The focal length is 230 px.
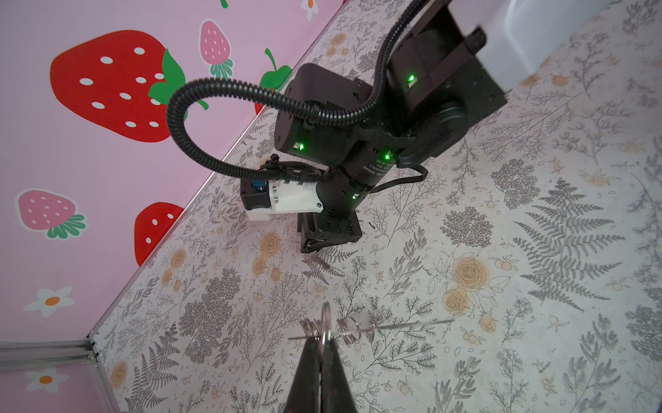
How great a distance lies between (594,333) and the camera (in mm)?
249

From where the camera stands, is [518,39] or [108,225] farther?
[108,225]

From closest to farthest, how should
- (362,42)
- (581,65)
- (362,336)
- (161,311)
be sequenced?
1. (362,336)
2. (581,65)
3. (161,311)
4. (362,42)

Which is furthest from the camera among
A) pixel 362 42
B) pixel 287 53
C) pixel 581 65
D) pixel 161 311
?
pixel 287 53

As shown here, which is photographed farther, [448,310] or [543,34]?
[448,310]

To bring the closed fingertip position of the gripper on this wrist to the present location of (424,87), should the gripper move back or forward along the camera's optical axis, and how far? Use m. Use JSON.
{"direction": "forward", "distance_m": 0.074}

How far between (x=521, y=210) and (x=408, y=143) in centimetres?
23.6

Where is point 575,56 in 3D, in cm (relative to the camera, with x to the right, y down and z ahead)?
(39.8, -23.5, 36.2)

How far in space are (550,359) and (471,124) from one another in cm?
26.1

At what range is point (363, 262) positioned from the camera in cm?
35.8

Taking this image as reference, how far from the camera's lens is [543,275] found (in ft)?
0.921

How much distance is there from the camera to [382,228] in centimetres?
36.7

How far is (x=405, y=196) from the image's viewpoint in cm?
37.4

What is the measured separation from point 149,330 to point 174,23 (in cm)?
53.3

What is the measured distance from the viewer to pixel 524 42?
136mm

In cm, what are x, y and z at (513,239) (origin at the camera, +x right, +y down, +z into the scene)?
(25.3, 2.8, 30.4)

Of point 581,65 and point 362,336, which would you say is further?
point 581,65

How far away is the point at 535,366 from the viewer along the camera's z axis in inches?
10.03

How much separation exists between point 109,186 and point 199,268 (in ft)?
0.725

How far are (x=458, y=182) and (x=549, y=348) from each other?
215 mm

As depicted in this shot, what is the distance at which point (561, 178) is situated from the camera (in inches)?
12.24

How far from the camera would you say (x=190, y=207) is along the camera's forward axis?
0.539 meters

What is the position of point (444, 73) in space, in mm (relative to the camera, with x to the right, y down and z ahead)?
(84, -91, 157)

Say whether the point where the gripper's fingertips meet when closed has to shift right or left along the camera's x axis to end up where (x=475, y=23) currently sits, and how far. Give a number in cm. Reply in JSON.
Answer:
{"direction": "right", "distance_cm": 9.8}

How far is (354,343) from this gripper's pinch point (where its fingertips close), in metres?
0.260

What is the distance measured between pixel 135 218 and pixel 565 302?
72.2cm

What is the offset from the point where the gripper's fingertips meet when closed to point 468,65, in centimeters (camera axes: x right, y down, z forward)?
(9.6, -14.2, 5.5)
